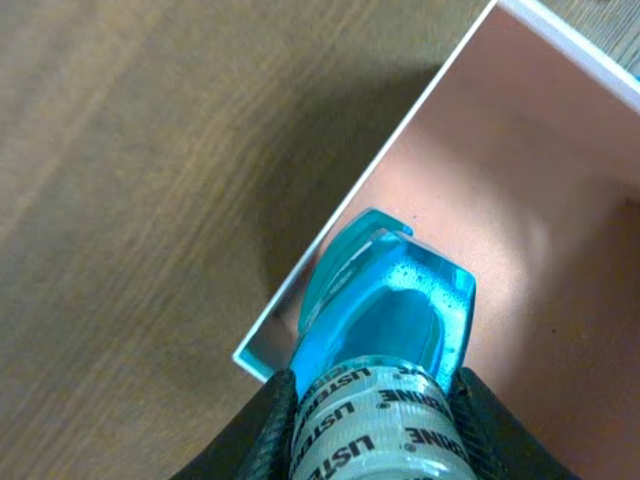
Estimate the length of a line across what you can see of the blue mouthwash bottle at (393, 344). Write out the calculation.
Real span ≈ 4.0 cm
Edges: (297, 344), (465, 345)
Span in pixels = √((465 - 297)² + (345 - 344)²) = 168 px
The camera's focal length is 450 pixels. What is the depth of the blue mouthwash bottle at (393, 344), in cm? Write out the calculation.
Depth = focal length × real span / span in pixels = 450 × 4.0 / 168 = 10.7 cm
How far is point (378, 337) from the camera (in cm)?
10.0
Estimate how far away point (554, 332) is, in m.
0.281
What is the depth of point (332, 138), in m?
0.271
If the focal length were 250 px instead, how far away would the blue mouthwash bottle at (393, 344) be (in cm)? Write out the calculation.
Depth = focal length × real span / span in pixels = 250 × 4.0 / 168 = 6.0 cm
